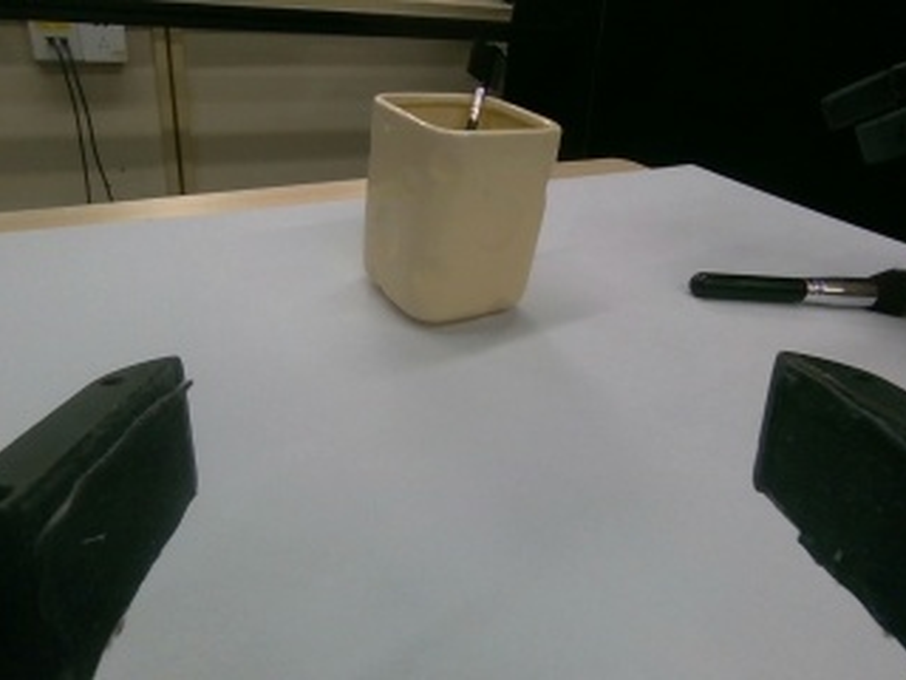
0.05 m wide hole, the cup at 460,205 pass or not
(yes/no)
no
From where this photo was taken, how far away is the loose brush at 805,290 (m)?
0.413 m
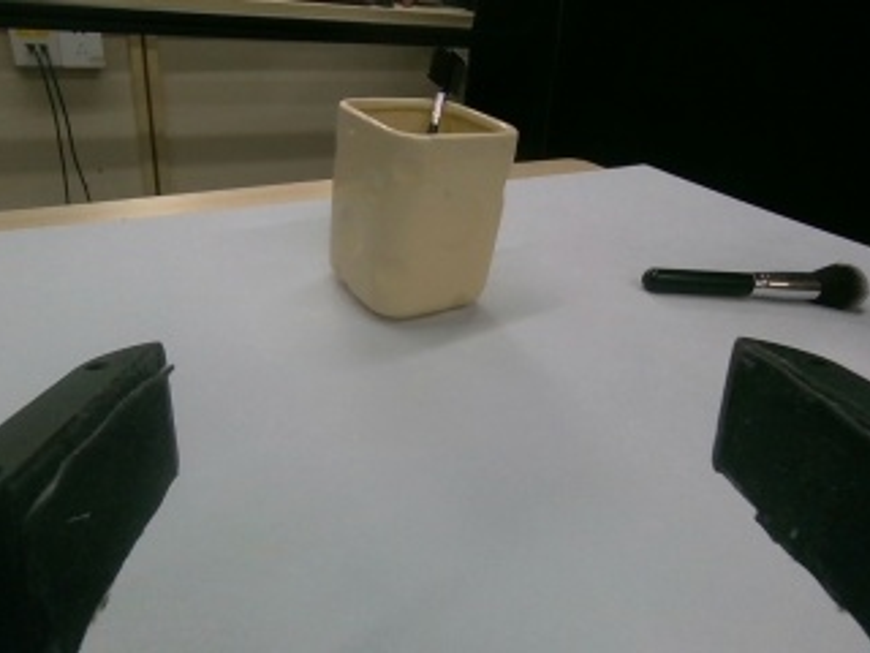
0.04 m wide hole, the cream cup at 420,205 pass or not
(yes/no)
no
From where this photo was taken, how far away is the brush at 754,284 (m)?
0.415 m
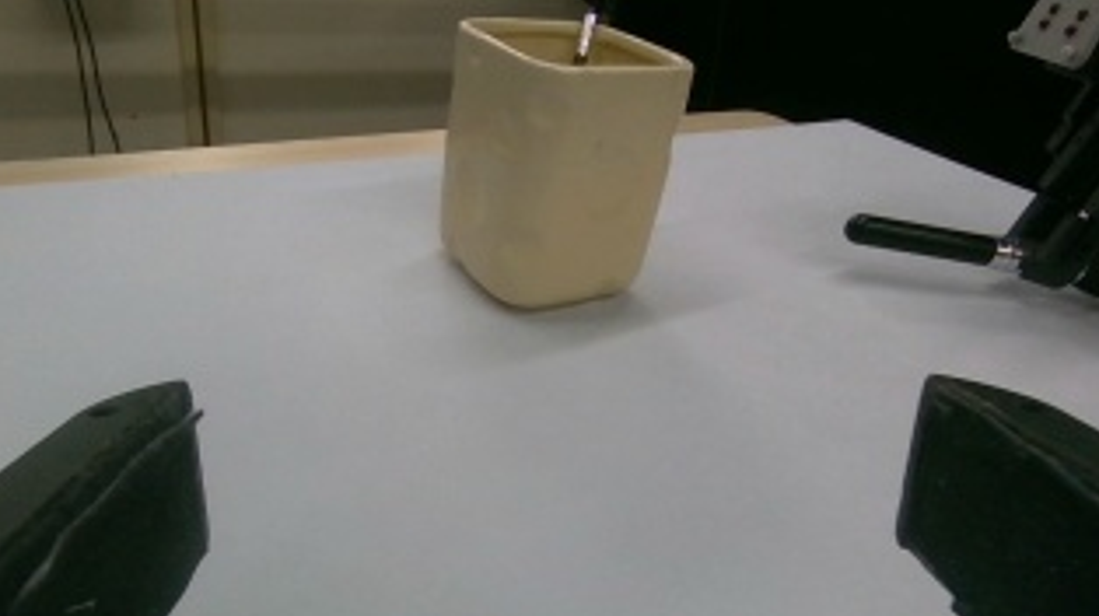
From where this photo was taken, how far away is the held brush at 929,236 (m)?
0.399 m
